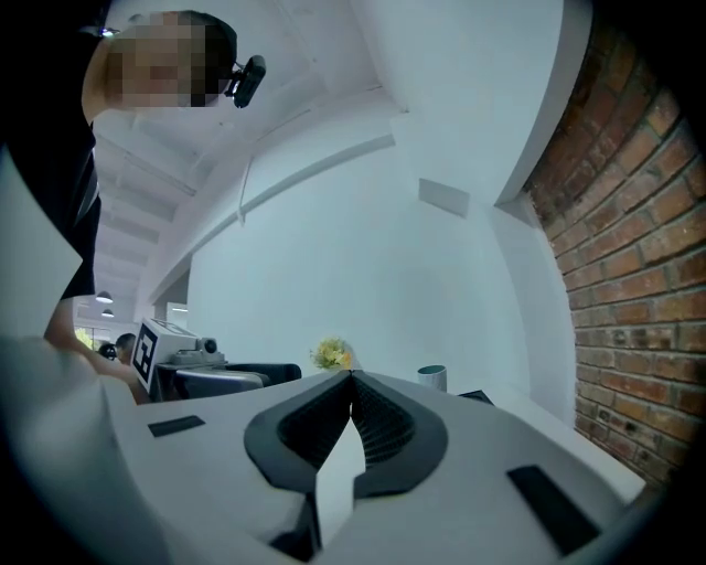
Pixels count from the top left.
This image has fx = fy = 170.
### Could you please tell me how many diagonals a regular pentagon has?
A regular pentagon has five diagonals.

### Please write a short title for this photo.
Gripper's view of a bright white room

### I want to know how far the surface at (280, 214) is from the camera. Roughly is fine.
The surface at (280, 214) sits about 102 cm away.

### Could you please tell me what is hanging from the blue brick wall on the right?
The brick wall on the right is actually reddish-brown, not blue, and nothing is plainly seen hanging from it.

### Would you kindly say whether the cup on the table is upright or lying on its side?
The cup is standing upright.

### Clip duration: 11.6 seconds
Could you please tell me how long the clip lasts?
11.6 seconds

